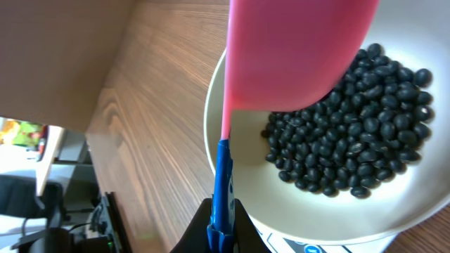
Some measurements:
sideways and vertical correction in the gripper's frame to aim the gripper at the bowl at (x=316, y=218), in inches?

Move the gripper 2.3in to the right and 1.6in down.

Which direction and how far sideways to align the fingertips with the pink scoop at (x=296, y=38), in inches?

Roughly 1.0in to the right.

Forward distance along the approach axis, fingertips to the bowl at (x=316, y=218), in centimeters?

That'd be 3.3cm.

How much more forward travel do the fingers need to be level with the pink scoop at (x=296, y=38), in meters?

0.011m or so.

